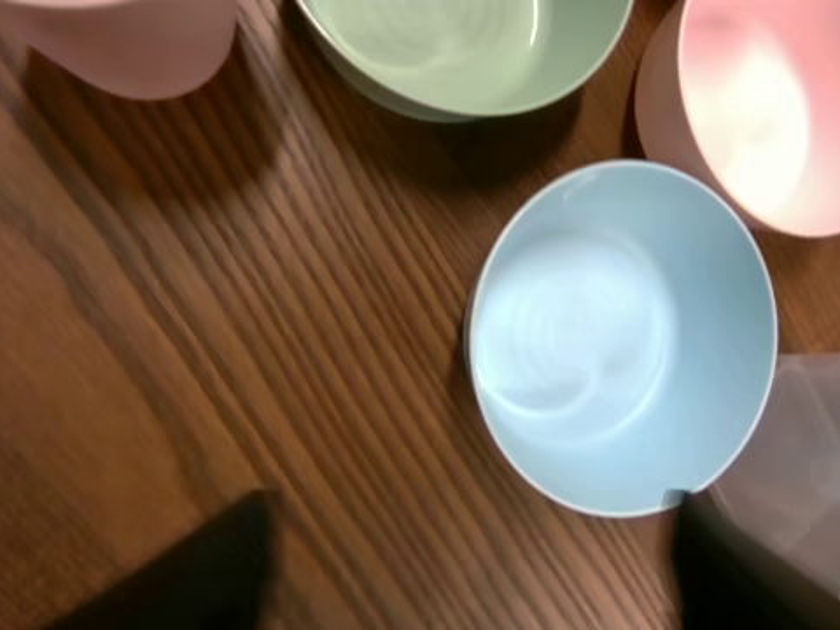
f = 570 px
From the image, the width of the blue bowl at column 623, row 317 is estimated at 0.117 meters.
